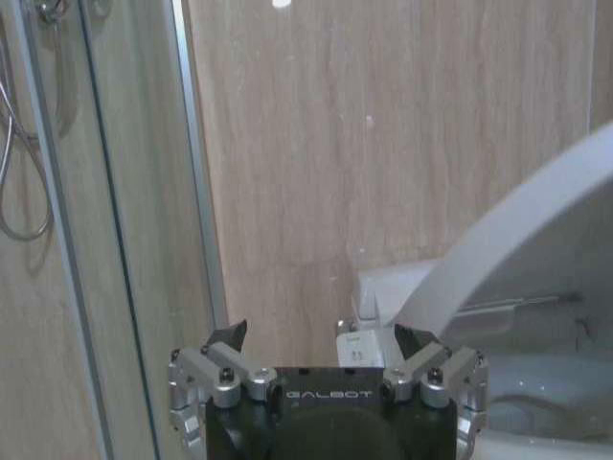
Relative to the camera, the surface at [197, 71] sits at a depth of 84 cm.
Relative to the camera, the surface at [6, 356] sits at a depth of 94 cm.
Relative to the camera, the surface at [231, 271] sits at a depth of 92 cm.
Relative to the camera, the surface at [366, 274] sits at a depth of 82 cm.
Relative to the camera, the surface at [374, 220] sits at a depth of 90 cm.
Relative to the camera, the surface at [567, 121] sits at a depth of 86 cm.
